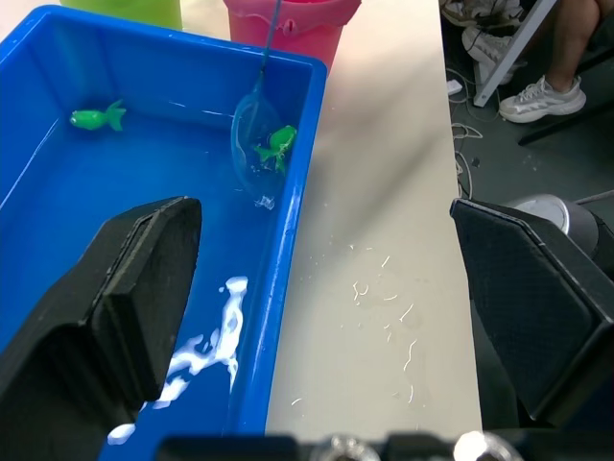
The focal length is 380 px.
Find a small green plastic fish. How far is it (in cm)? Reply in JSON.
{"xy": [82, 119], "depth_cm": 25.9}
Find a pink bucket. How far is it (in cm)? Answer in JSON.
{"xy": [310, 24], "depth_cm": 24.6}
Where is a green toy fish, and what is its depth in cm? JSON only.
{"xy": [282, 139], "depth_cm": 26.0}
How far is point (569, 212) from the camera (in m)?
0.374
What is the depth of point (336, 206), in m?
0.294
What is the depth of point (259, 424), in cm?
14.4
